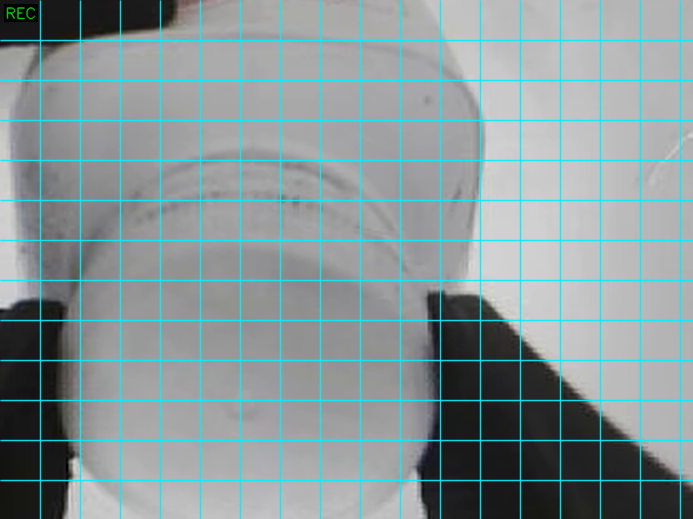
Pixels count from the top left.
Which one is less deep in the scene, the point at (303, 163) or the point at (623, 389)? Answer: The closer one is the point at (303, 163).
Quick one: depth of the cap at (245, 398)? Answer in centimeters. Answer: About 10.3 cm from the camera.
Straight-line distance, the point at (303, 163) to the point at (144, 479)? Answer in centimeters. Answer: My estimate is 3.6 cm.
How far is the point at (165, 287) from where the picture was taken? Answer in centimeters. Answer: I'd estimate 9.7 cm.
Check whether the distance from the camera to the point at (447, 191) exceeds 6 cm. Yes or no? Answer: yes
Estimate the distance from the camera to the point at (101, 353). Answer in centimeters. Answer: Depth: 10.1 cm.
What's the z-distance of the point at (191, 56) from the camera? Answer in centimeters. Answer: The camera is 11.6 cm from the point at (191, 56).
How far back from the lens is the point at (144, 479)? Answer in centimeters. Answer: 10.8 cm.
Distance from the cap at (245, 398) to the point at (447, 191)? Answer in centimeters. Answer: Close to 3.6 cm.
